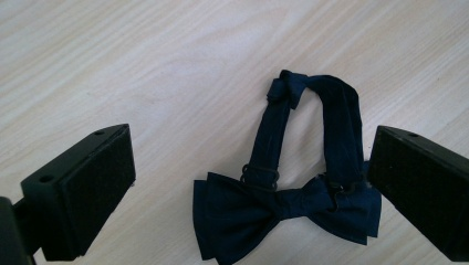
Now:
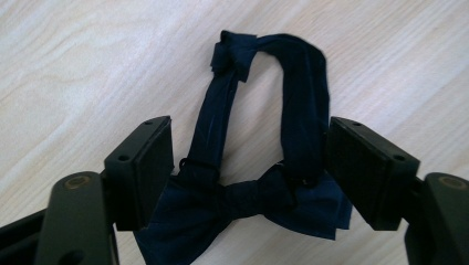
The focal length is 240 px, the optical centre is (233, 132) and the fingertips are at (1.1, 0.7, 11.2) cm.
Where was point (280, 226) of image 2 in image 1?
[321, 228]
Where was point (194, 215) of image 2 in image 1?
[252, 212]
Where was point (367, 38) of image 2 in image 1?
[386, 82]
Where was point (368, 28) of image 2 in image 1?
[387, 75]
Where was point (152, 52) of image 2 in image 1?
[221, 82]
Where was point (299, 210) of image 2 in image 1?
[337, 215]
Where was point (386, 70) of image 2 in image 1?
[402, 107]
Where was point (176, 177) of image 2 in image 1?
[239, 179]
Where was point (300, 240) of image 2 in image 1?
[337, 243]
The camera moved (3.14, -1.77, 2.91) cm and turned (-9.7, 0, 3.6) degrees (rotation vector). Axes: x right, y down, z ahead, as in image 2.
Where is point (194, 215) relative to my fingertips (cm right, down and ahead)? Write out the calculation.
Same point in image 1: (252, 212)
Lens distortion: small
With the camera's turn undone = (252, 212) rotated by (9.7, 0, -3.6) degrees = (255, 168)
Disparity in x = 255 - 194 = 61 px
Pixels from centre = 255 - 233 = 22 px
Depth = (focal length * move right - pixels from centre * move ahead) / disparity = (240 * 3.14 - 22 * 2.91) / 61 = (753.6 - 64.02) / 61 = 689.58 / 61 = 11.3 cm
Right of the camera = (x - centre x) * depth / focal length = (194 - 233) * 11.3 / 240 = -1.8 cm
Down from the camera = (y - centre y) * depth / focal length = (215 - 132) * 11.3 / 240 = 3.9 cm
From the fingertips = (right, down, depth) - fingertips = (-1.8, 3.9, 11.3) - (1.1, 0.7, 11.2) = (-2.9, 3.2, 0.1) cm
Between the fingers? no
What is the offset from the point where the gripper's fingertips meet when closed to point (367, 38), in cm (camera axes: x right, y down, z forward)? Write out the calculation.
Same point in image 1: (386, 82)
Lens distortion: small
With the camera's turn undone = (386, 82) rotated by (9.7, 0, -3.6) degrees = (390, 27)
Disparity in x = 390 - 367 = 23 px
Pixels from centre = 390 - 233 = 157 px
Depth = (focal length * move right - pixels from centre * move ahead) / disparity = (240 * 3.14 - 157 * 2.91) / 23 = (753.6 - 456.87) / 23 = 296.73 / 23 = 12.9 cm
Right of the camera = (x - centre x) * depth / focal length = (367 - 233) * 12.9 / 240 = 7.2 cm
Down from the camera = (y - centre y) * depth / focal length = (38 - 132) * 12.9 / 240 = -5.1 cm
From the fingertips = (right, down, depth) - fingertips = (7.2, -5.1, 12.9) - (1.1, 0.7, 11.2) = (6.1, -5.8, 1.7) cm
Between the fingers? no
